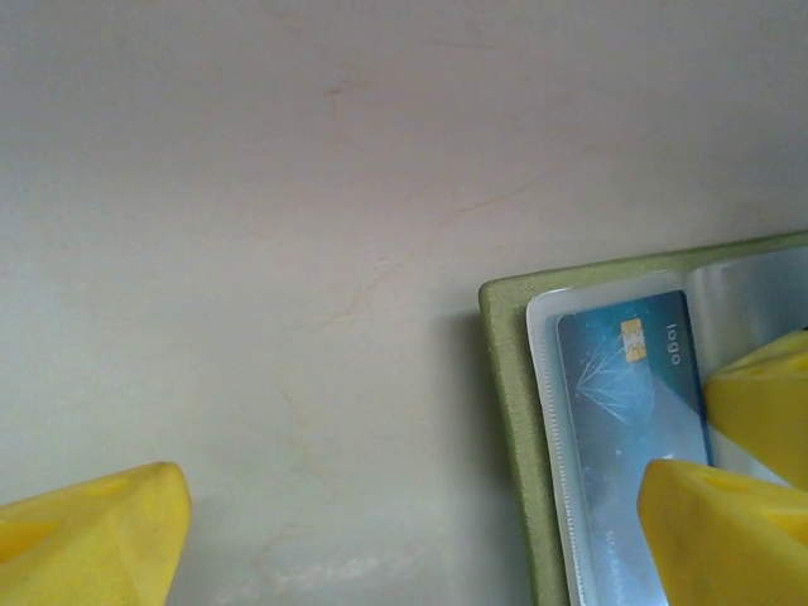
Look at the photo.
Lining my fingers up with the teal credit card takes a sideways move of 57 millimetres to the right.
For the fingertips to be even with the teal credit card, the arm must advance 39 millimetres.
